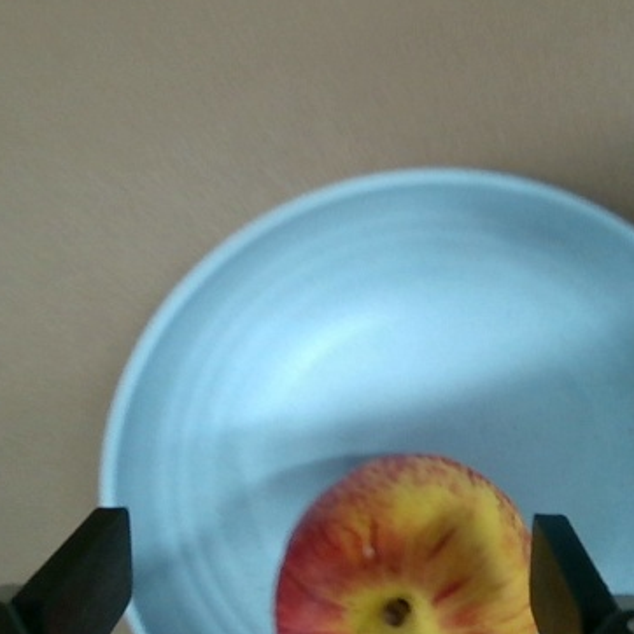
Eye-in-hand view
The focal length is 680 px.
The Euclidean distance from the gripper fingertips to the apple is two centimetres.
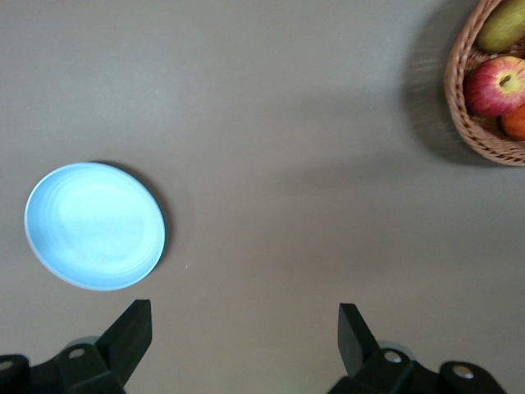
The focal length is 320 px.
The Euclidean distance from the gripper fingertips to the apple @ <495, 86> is forty-two centimetres.
